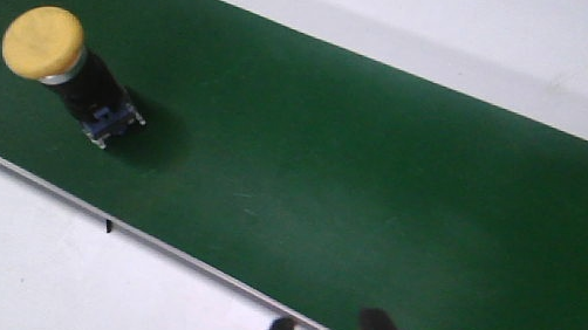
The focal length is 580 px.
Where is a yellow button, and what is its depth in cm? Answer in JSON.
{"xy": [43, 40], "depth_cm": 26.7}
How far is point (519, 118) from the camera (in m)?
0.307
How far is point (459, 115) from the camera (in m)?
0.312
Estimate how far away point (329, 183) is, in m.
0.307
